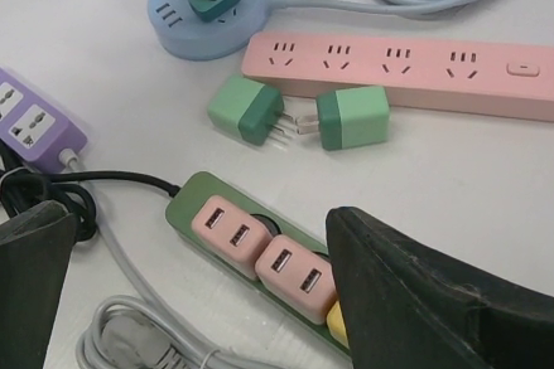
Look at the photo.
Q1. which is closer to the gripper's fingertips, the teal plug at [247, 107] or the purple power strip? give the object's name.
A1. The teal plug.

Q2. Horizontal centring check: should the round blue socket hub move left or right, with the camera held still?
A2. Right.

